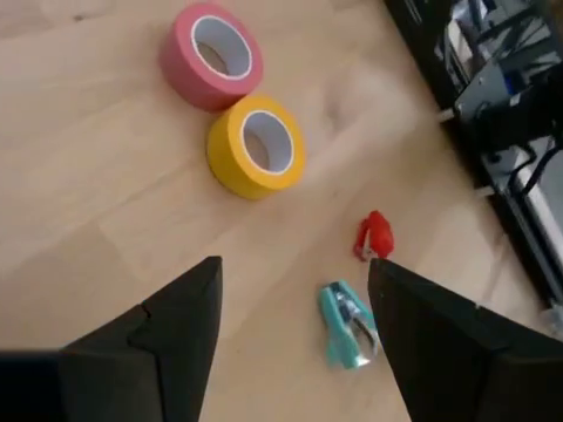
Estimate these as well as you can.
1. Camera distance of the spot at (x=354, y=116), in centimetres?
approximately 34.4 cm
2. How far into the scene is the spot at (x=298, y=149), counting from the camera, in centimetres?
approximately 24.8 cm
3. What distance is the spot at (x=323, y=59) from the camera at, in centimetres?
approximately 33.4 cm
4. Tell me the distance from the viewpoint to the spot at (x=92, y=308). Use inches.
approximately 6.7 in
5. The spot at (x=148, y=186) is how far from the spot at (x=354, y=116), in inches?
approximately 8.2 in
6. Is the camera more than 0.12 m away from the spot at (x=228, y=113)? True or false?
true
